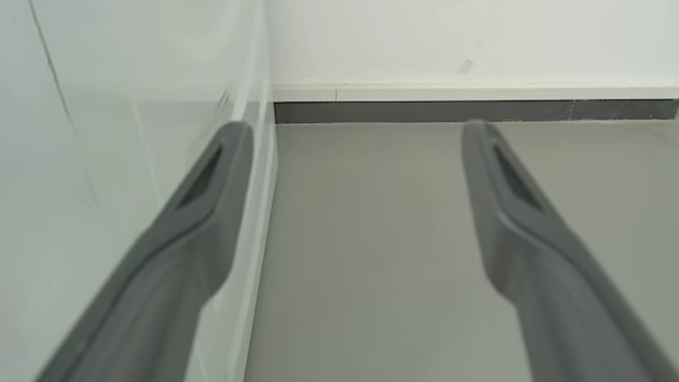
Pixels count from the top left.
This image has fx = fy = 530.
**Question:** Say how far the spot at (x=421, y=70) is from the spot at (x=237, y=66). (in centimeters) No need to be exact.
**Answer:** About 43 cm apart.

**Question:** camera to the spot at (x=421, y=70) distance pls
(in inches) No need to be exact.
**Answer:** Somewhere near 34 in.

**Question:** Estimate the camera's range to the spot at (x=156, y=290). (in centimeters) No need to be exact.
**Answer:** Close to 8 cm.

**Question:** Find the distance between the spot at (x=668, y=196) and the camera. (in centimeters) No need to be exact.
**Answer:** The depth is 77 cm.

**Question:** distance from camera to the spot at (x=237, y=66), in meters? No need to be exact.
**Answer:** About 0.51 m from the camera.

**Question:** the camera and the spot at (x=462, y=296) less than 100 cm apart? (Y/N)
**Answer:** Y.

